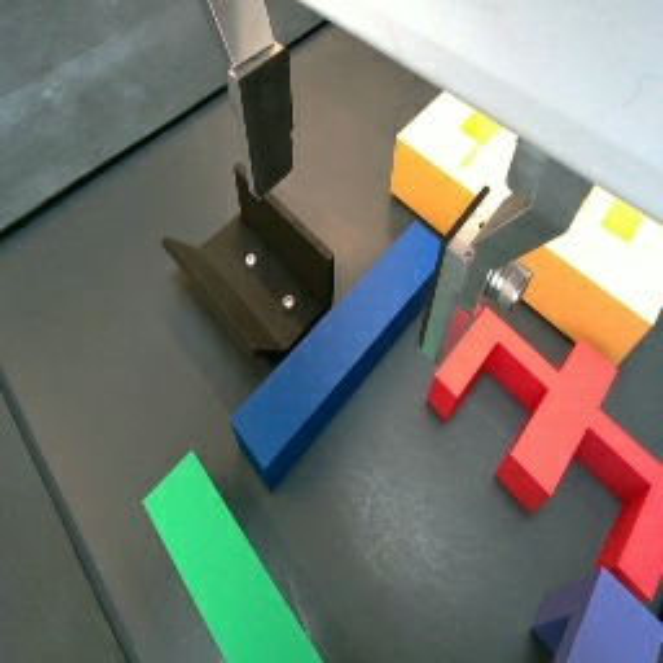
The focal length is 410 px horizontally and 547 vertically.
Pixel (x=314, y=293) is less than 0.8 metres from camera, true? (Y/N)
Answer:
Y
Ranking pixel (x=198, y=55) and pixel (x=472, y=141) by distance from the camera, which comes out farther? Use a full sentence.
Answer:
Of pixel (x=198, y=55) and pixel (x=472, y=141), the more distant from the viewpoint is pixel (x=198, y=55).
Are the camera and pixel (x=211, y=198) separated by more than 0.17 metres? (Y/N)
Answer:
Y
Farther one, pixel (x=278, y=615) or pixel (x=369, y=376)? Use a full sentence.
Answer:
When pixel (x=278, y=615) and pixel (x=369, y=376) are compared by camera distance, the farther is pixel (x=369, y=376).
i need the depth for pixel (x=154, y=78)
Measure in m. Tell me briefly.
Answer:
The range from the camera to pixel (x=154, y=78) is 0.479 metres.
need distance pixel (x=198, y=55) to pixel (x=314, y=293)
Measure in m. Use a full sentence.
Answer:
Pixel (x=314, y=293) lies at a distance from pixel (x=198, y=55) of about 0.313 metres.
